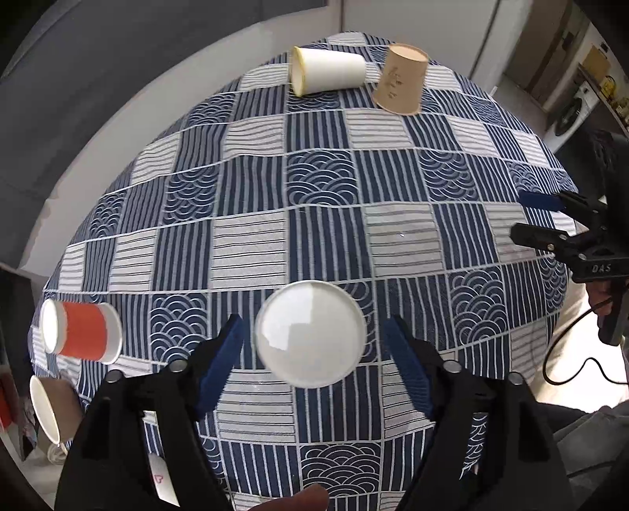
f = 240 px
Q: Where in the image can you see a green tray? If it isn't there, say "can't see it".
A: can't see it
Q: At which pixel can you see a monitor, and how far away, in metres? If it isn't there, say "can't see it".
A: can't see it
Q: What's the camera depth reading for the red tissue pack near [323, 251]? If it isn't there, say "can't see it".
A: can't see it
Q: Pixel [146, 165] farther than pixel [233, 279] by?
A: 0.045 m
Q: Please give distance of the white cup near [328, 71] from pixel [162, 341]. If it isn't there, say "can't see it".
A: 0.359 m
